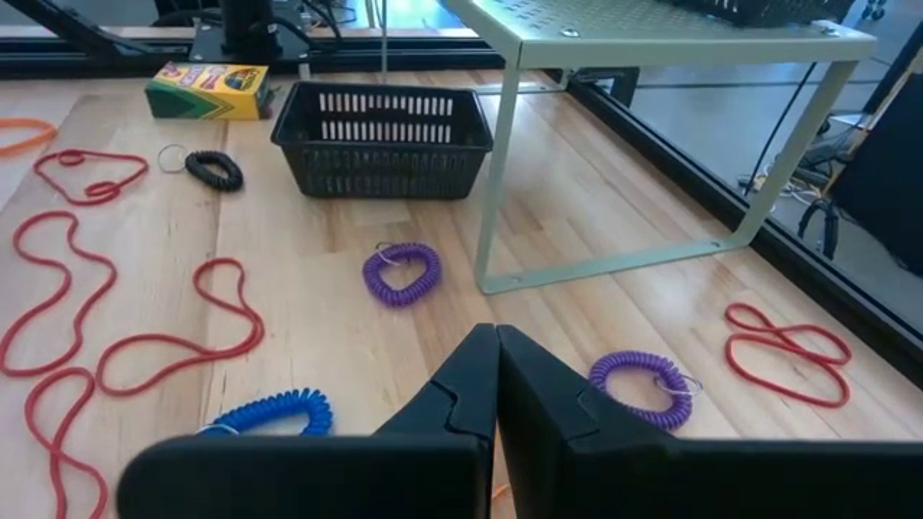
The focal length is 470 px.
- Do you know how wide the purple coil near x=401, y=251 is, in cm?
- Around 5.1 centimetres.
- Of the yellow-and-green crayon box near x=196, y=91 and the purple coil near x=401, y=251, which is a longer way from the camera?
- The yellow-and-green crayon box.
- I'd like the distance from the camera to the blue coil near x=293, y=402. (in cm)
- Around 22.1 centimetres.
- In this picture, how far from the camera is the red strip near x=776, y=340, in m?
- Around 0.290 metres.
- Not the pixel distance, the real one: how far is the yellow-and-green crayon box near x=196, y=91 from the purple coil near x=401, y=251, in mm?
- Around 278 millimetres.
